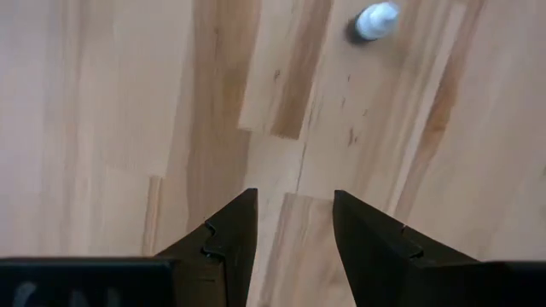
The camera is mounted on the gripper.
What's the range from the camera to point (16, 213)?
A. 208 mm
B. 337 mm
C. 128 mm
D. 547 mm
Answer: A
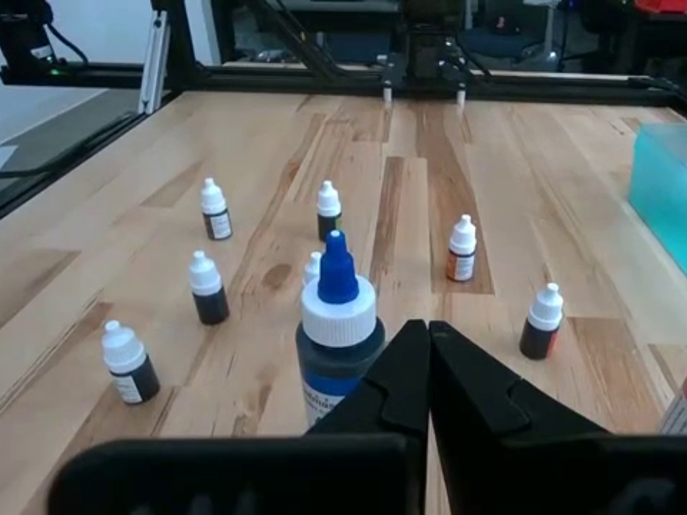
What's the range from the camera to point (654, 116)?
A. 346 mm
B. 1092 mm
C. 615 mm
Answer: C
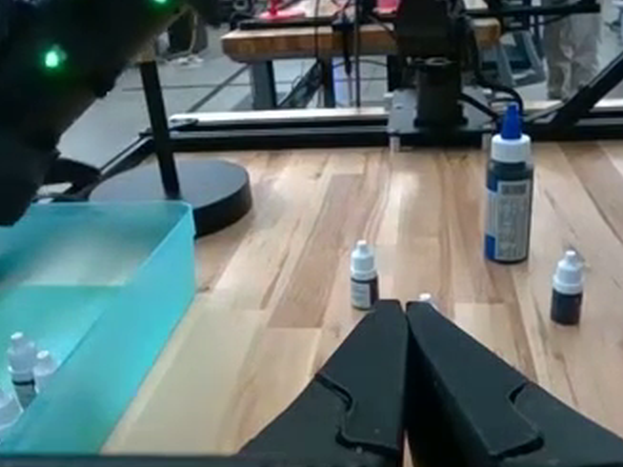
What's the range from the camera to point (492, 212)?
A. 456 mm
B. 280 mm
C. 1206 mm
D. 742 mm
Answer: A
